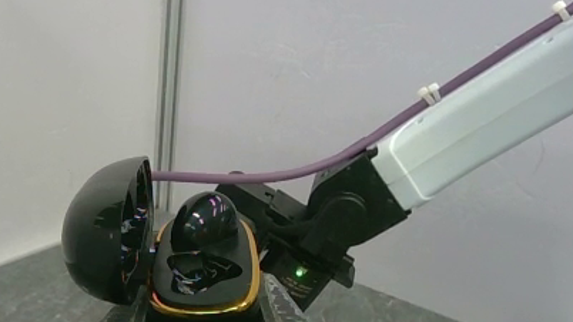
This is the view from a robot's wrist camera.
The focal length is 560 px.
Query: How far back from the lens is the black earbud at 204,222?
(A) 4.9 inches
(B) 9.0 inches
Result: (A) 4.9 inches
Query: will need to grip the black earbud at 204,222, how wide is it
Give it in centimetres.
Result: 1.6 centimetres.
